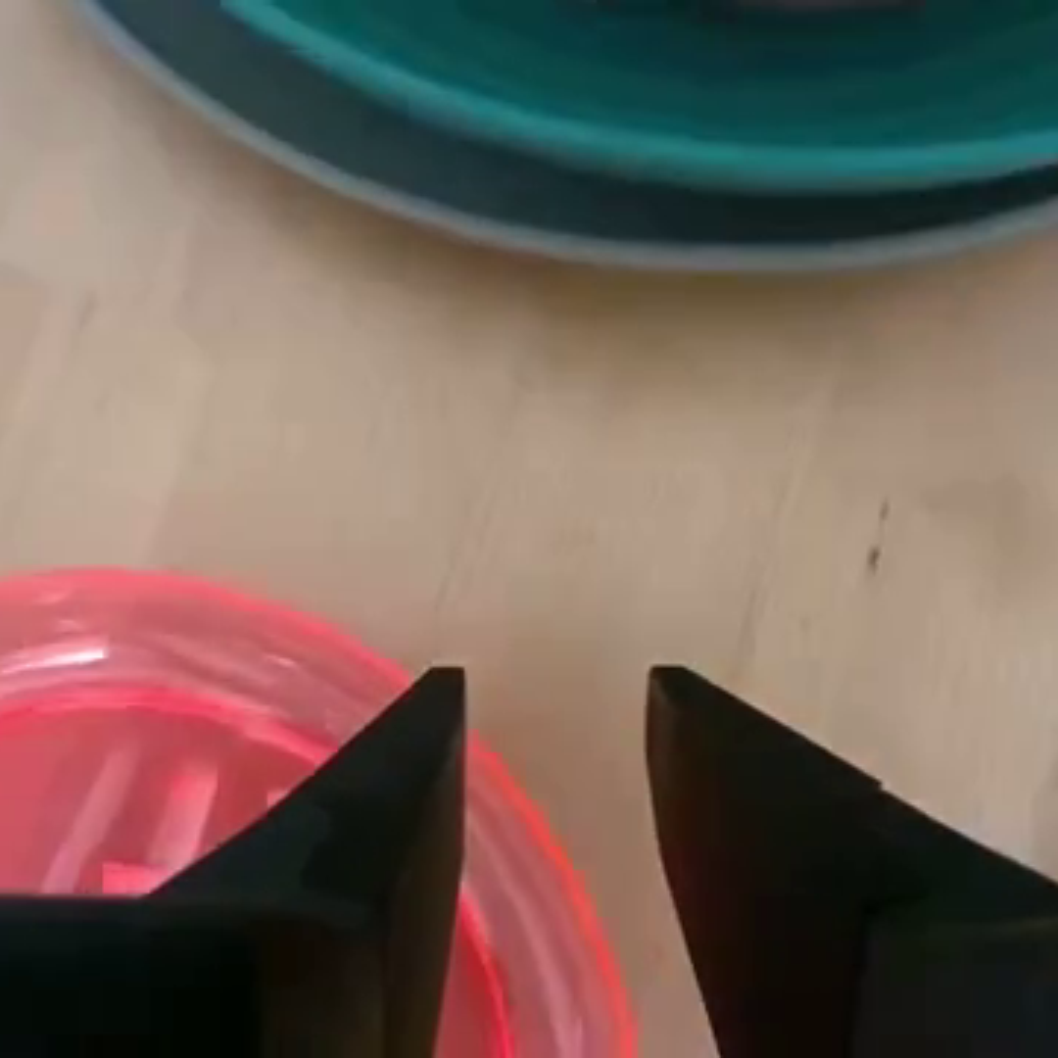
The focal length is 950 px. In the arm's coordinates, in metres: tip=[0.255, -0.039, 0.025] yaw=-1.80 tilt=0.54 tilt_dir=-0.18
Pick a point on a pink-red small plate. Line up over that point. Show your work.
Pink-red small plate: pixel (19, 771)
Spot straight below the gripper: (538, 708)
Error right in the image ≈ -0.083 m
Error up in the image ≈ -0.009 m
Image right, in the arm's axes = (cos(yaw), sin(yaw)) = (cos(-1.80), sin(-1.80)) = (-0.227, -0.974)
Image up, in the arm's axes = (-sin(yaw), cos(yaw)) = (0.974, -0.227)
Move = error right × image right + error up × image up = -0.083 × (-0.227, -0.974) + (-0.009) × (0.974, -0.227) = (0.010, 0.083) m
New position = tip + move = (0.255, -0.039) + (0.010, 0.083) = (0.265, 0.044) m
Length of the move = √(0.010² + 0.083²) = 0.084 m
Lined up already (within 0.02 m)? 0.084 ≥ 0.02, so no
